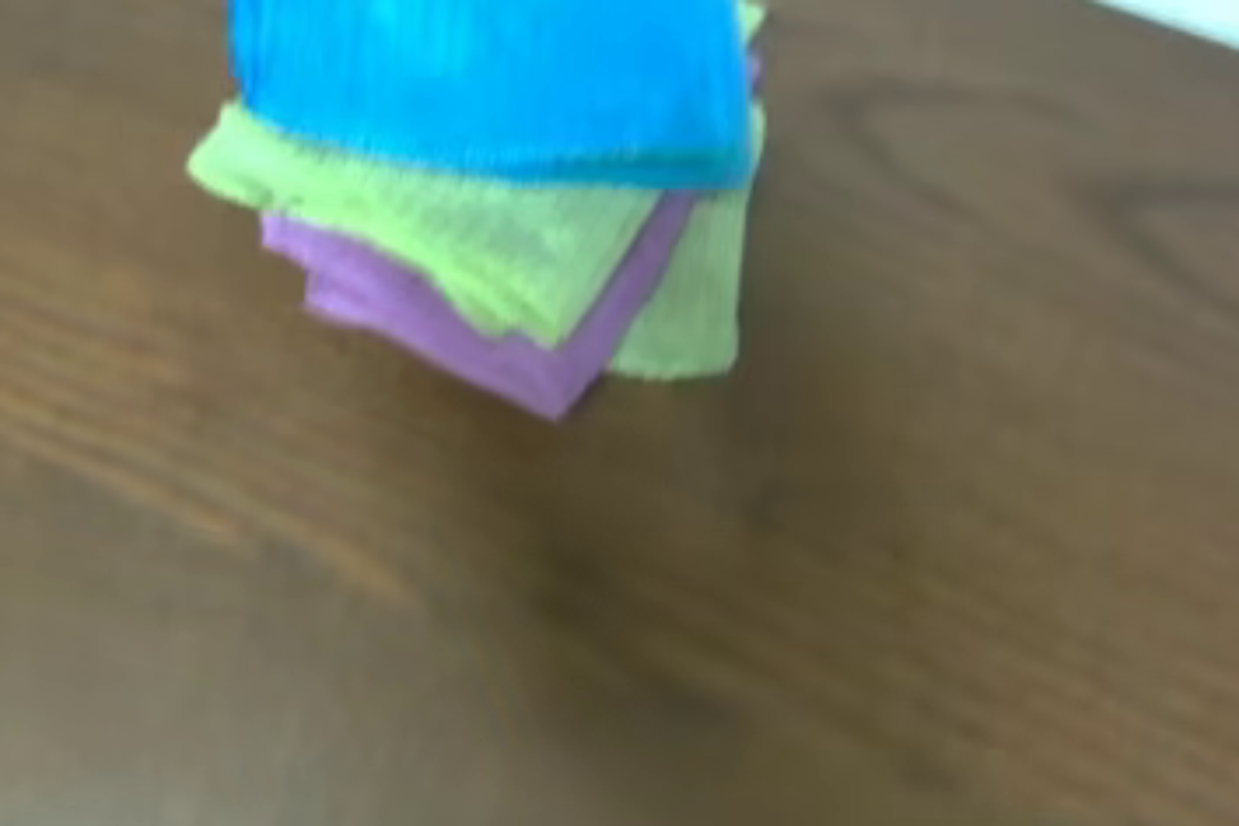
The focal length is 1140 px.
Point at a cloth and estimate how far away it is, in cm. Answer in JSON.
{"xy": [481, 5], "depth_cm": 34.4}
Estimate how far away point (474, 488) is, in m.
0.390
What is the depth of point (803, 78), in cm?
46.2
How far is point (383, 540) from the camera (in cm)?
38.0
